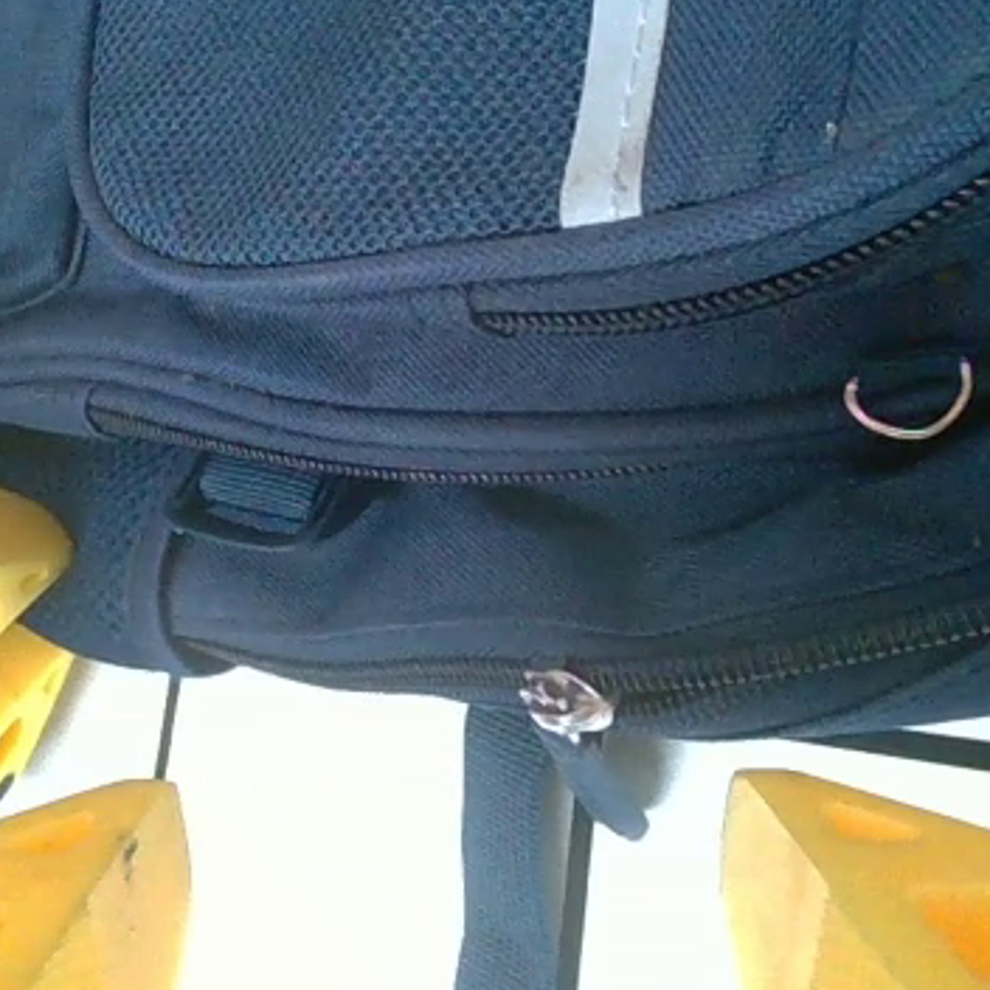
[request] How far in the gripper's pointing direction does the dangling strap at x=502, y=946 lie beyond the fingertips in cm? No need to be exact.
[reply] About 5 centimetres.
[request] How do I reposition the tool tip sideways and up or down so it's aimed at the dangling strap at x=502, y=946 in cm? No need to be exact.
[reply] Right by 1 centimetre; down by 8 centimetres.
